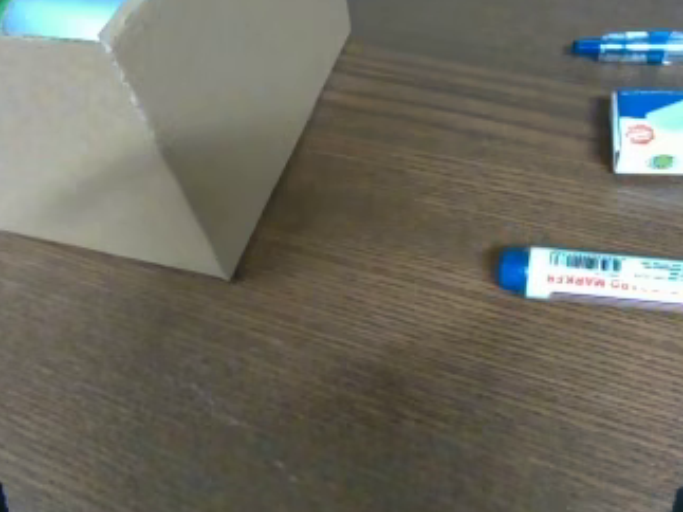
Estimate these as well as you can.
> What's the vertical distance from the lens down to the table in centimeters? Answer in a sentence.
The camera is 19.5cm above the table.
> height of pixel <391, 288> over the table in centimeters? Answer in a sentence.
Relative to the table, the height of pixel <391, 288> is 0.0cm.
